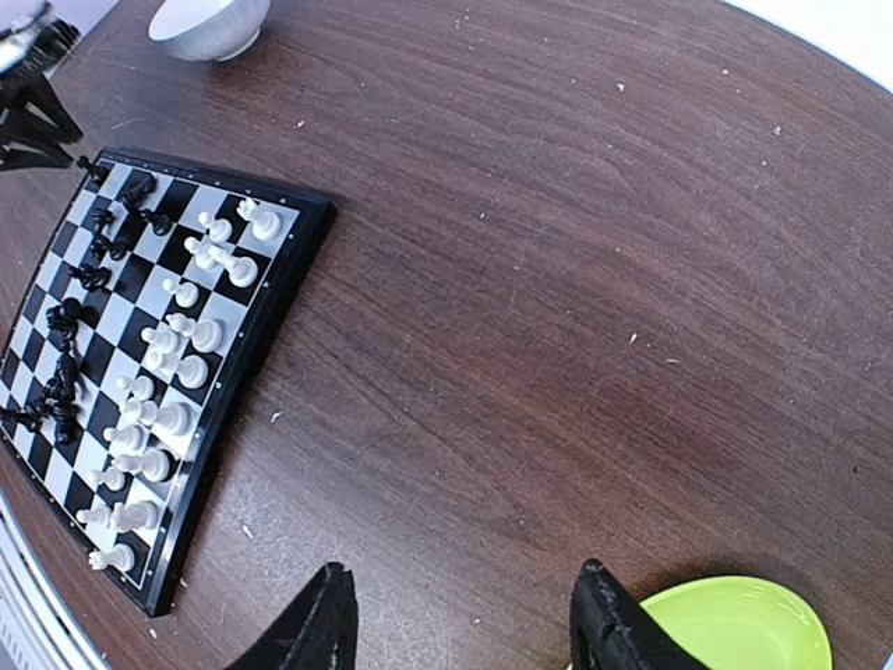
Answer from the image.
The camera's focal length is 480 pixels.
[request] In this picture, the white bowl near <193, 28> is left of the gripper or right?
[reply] left
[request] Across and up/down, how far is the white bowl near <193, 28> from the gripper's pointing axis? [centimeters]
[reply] 21.0 centimeters left, then 19.4 centimeters up
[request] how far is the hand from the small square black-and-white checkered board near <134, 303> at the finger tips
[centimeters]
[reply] 29.1 centimeters
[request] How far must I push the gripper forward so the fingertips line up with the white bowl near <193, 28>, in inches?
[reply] 11.6 inches
